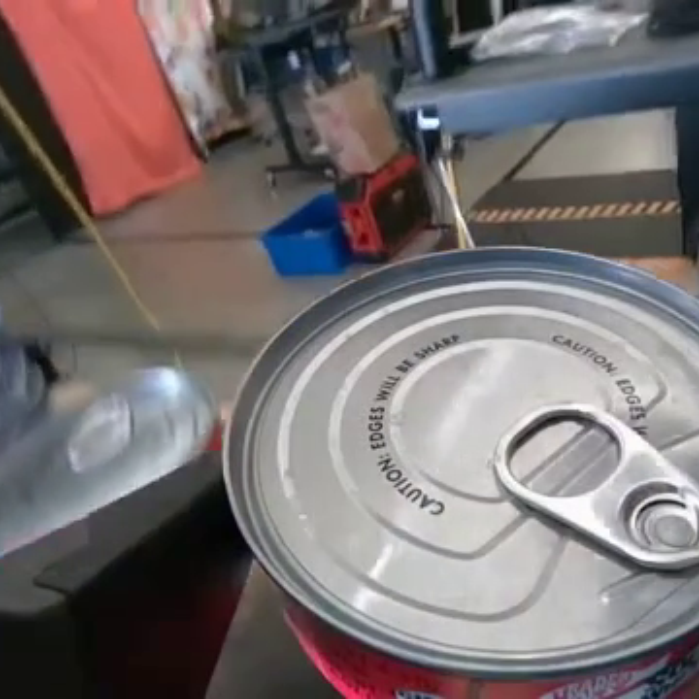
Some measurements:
Need to align with the red-labelled tin at (511,457): what's my horizontal and vertical correction? In mm, please. Digits only. Count right and up as positive.
0, 8
camera to the red-labelled tin at (511,457) distance pls
In mm, please. Digits only.
95
